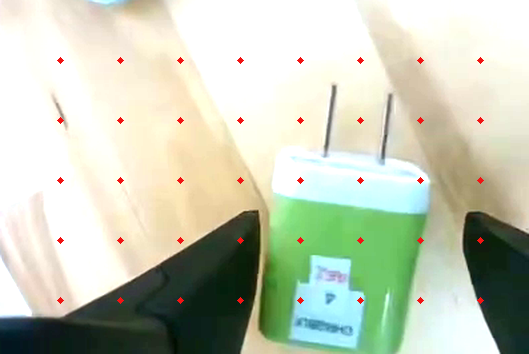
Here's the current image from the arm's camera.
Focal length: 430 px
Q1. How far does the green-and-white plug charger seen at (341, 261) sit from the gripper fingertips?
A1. Roughly 20 mm

